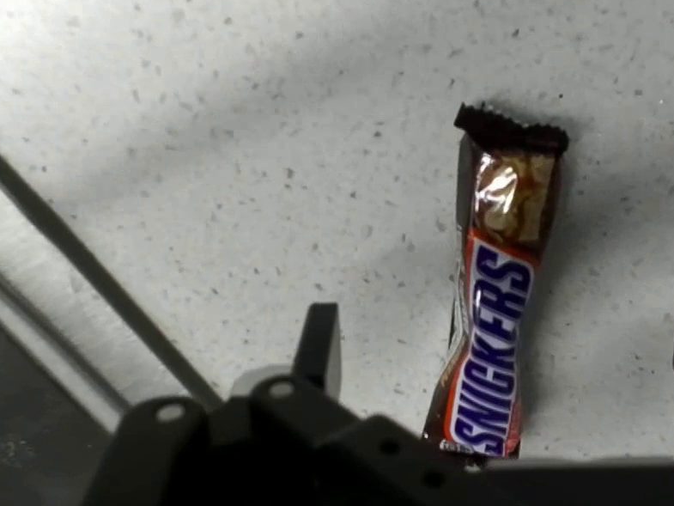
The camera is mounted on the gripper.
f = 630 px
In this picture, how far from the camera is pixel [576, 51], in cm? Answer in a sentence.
That's 18.3 centimeters.
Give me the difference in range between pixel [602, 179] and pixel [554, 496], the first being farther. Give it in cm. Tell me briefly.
Something like 11.3 centimeters.
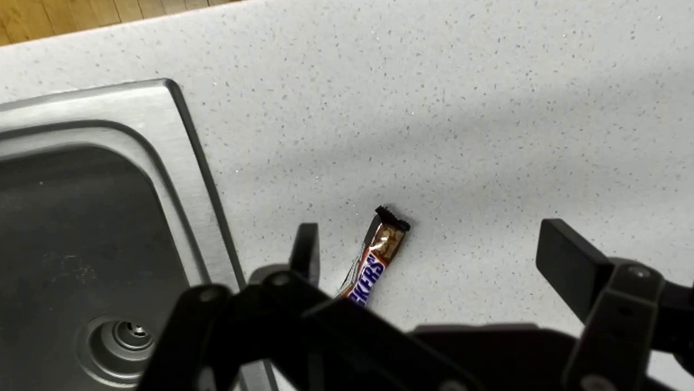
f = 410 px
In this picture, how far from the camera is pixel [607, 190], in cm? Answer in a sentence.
That's 36.3 centimeters.
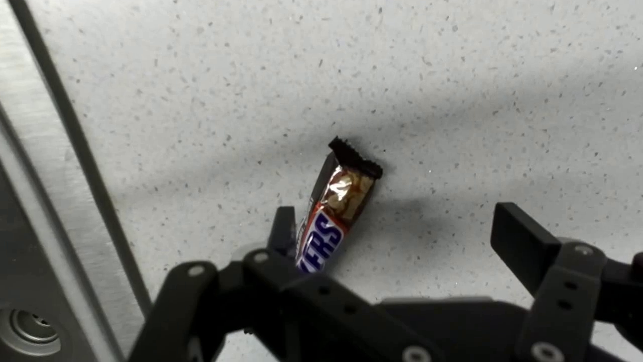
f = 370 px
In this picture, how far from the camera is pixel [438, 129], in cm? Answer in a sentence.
That's 21.2 centimeters.
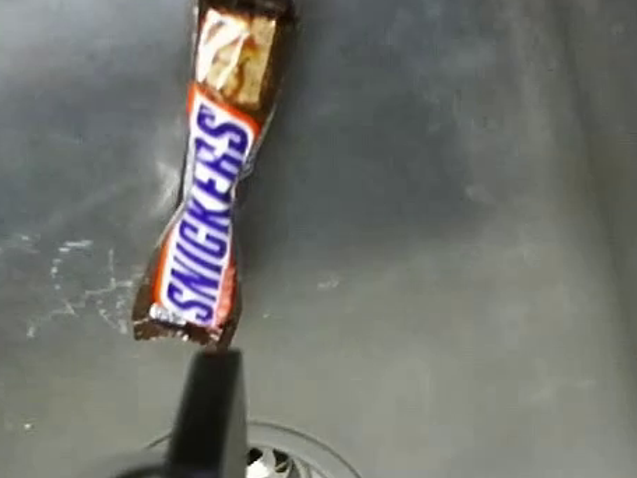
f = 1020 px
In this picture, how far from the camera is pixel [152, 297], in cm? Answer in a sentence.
That's 34.5 centimeters.
